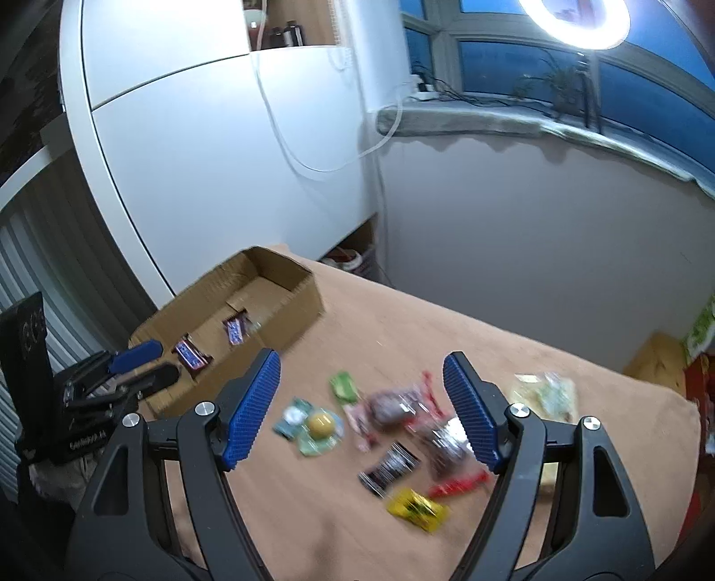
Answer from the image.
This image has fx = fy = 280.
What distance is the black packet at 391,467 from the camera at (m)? Approx. 0.200 metres.
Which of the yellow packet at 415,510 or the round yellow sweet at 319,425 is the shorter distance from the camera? The yellow packet.
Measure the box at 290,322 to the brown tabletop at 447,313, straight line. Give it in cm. Approx. 19.4 centimetres.
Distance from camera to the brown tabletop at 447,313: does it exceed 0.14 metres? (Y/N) Y.
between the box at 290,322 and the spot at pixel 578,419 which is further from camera The box at 290,322.
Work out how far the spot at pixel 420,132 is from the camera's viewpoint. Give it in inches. Approx. 23.8 inches.
